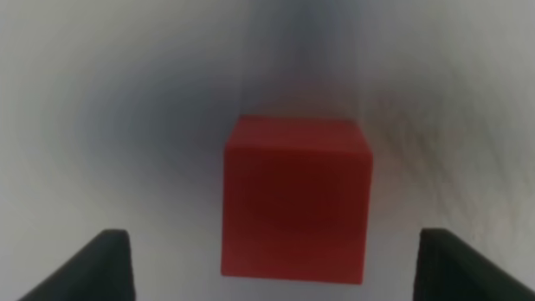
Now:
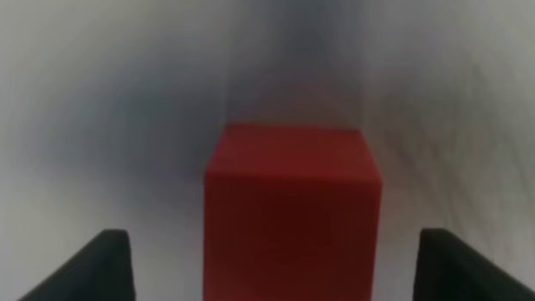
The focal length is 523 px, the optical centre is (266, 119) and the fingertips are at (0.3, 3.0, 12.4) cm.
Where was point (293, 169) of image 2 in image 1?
[299, 146]
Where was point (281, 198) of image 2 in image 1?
[289, 169]
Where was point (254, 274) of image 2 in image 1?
[266, 235]
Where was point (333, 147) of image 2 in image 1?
[333, 133]
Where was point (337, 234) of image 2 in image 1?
[335, 201]
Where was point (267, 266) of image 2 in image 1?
[277, 228]
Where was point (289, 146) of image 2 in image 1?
[295, 132]
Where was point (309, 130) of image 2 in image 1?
[312, 122]
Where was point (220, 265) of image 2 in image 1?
[236, 227]
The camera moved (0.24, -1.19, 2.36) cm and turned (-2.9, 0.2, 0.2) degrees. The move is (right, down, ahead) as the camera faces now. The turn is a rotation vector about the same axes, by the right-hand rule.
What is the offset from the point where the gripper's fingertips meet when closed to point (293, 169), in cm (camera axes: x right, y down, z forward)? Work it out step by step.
In image 1: (299, 146)
Lens distortion: small
Corrected for the turn = (299, 146) rotated by (2.9, -0.2, -0.2) degrees = (297, 119)
Shift in y = 119 - 169 = -50 px
Pixels from centre = 119 - 119 = 0 px
Depth = (focal length × move down - pixels from centre × move ahead) / shift = (523 × (-1.19) - 0 × 2.36) / (-50) = (-622.37 - 0) / (-50) = -622.37 / (-50) = 12.4 cm
Right of the camera = (x - centre x) × depth / focal length = (293 - 266) × 12.4 / 523 = 0.6 cm
Down from the camera = (y - centre y) × depth / focal length = (169 - 119) × 12.4 / 523 = 1.2 cm
From the fingertips = (right, down, depth) - fingertips = (0.6, 1.2, 12.4) - (0.3, 3.0, 12.4) = (0.3, -1.8, 0.0) cm
Between the fingers? maybe
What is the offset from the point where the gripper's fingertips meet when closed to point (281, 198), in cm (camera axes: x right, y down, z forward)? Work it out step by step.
In image 1: (289, 169)
Lens distortion: small
Corrected for the turn = (289, 169) rotated by (2.9, -0.2, -0.2) degrees = (287, 142)
Shift in y = 142 - 198 = -56 px
Pixels from centre = 142 - 119 = 23 px
Depth = (focal length × move down - pixels from centre × move ahead) / shift = (523 × (-1.19) - 23 × 2.36) / (-56) = (-622.37 - 54.28) / (-56) = -676.65 / (-56) = 12.1 cm
Right of the camera = (x - centre x) × depth / focal length = (281 - 266) × 12.1 / 523 = 0.3 cm
Down from the camera = (y - centre y) × depth / focal length = (198 - 119) × 12.1 / 523 = 1.8 cm
From the fingertips = (right, down, depth) - fingertips = (0.3, 1.8, 12.1) - (0.3, 3.0, 12.4) = (0.0, -1.2, -0.3) cm
Between the fingers? maybe
